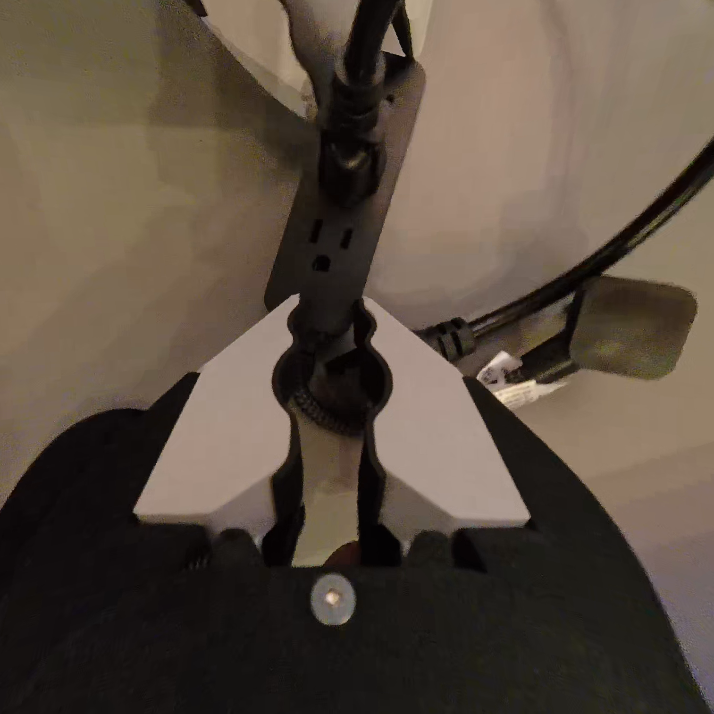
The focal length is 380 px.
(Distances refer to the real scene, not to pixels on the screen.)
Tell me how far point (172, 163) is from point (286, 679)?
0.200 metres

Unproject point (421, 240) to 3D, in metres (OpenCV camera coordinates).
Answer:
(0.029, -0.055, 0.177)

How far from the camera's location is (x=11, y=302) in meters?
0.173

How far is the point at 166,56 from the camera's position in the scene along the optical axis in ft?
0.559

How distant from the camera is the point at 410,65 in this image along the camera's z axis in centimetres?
14.8

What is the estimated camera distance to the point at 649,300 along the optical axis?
135 mm

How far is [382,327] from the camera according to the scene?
0.370 feet

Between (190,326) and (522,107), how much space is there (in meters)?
0.186

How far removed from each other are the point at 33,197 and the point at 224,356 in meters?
0.164

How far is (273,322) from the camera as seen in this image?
0.113 metres

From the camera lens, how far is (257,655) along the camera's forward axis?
46mm

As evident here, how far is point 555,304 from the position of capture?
17.9 centimetres

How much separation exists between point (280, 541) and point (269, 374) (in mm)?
111

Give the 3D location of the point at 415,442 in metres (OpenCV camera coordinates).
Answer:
(0.011, 0.017, 0.079)

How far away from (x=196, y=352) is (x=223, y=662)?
15.0 centimetres

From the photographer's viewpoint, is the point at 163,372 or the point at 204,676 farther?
the point at 163,372

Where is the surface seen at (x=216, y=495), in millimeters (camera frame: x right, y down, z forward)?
(-25, 24, 66)

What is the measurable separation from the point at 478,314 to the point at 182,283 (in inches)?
5.54

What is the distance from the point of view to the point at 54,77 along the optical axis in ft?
0.555
